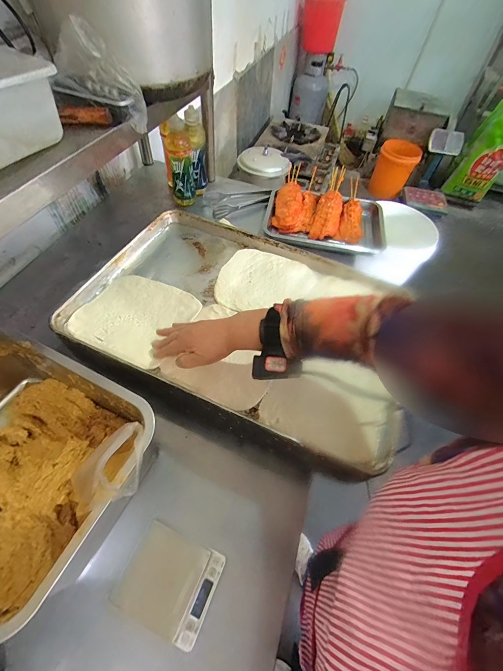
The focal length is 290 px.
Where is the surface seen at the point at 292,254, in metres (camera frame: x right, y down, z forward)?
(0.093, -0.185, 0.665)

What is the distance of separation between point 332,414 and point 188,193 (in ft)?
2.52

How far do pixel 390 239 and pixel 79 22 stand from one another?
4.196 ft

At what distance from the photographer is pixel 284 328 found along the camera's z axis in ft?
1.28

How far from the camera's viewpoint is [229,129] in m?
1.65

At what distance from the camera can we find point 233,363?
0.51 m

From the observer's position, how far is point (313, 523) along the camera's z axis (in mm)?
1135

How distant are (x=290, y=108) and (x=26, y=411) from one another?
2778mm

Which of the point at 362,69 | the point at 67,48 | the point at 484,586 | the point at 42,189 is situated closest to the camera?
the point at 484,586

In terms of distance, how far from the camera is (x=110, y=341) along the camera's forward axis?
51.3 cm

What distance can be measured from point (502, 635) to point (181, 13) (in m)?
0.85

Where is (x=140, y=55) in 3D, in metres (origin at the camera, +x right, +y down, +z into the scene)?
(-0.201, -0.509, 0.527)

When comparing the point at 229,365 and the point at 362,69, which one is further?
the point at 362,69

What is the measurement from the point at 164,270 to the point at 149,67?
0.37m

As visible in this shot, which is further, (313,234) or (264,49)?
(264,49)

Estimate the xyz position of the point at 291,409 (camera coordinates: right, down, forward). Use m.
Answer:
(0.065, 0.121, 0.473)

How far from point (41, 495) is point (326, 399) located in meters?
0.44

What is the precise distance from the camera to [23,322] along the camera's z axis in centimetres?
62.3

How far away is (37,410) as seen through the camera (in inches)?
19.64

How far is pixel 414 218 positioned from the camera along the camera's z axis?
1164 millimetres

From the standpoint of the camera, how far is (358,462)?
43.5 centimetres

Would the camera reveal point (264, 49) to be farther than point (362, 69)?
No

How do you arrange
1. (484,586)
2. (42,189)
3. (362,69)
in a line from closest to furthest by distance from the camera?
(484,586) → (42,189) → (362,69)
